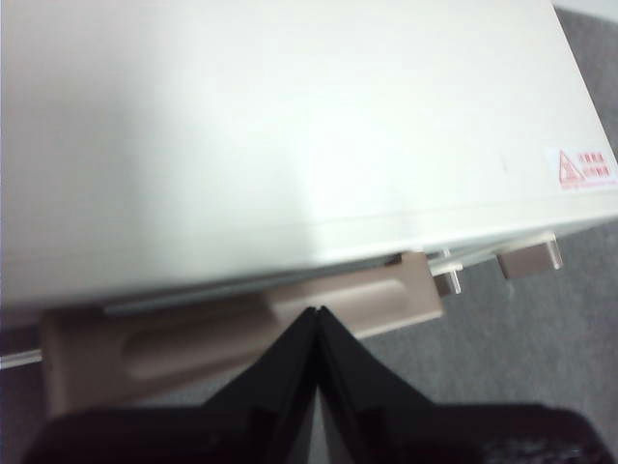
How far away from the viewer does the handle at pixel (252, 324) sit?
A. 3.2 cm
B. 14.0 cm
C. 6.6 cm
B.
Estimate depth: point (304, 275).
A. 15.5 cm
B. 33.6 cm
A.
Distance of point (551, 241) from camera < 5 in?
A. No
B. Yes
A.
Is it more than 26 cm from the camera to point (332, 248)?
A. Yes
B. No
B.
